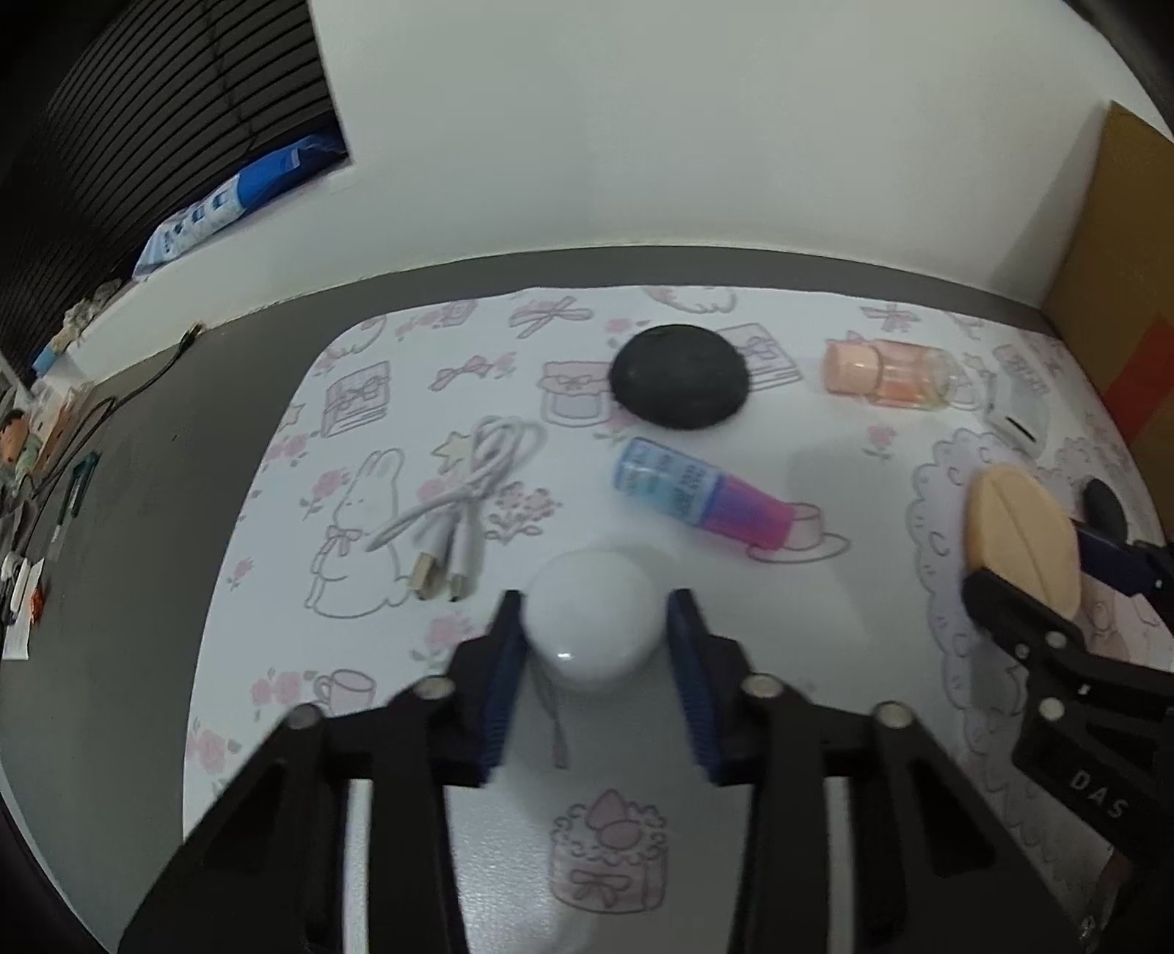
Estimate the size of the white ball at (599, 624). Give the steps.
Actual span ≈ 3.5 cm
Edges: (551, 560), (634, 670)
Span in the image = sqrt((634 - 551)^2 + (670 - 560)^2) = 138 px
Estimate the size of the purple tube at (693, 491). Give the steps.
Actual span ≈ 5.6 cm
Edges: (620, 458), (787, 534)
Span in the image = sqrt((787 - 620)^2 + (534 - 458)^2) = 183 px
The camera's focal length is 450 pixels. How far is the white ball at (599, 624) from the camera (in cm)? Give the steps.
Distance = focal length * actual span / span in the image = 450 * 3.5 / 138 = 11.4 cm
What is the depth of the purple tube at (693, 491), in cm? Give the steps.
Distance = focal length * actual span / span in the image = 450 * 5.6 / 183 = 13.8 cm
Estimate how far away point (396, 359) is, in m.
0.202
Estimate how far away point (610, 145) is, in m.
0.191
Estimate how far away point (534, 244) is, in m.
0.247
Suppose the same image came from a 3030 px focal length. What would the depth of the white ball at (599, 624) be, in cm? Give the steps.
Distance = focal length * actual span / span in the image = 3030 * 3.5 / 138 = 76.8 cm
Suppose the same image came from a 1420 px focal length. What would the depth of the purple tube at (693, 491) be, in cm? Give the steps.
Distance = focal length * actual span / span in the image = 1420 * 5.6 / 183 = 43.5 cm
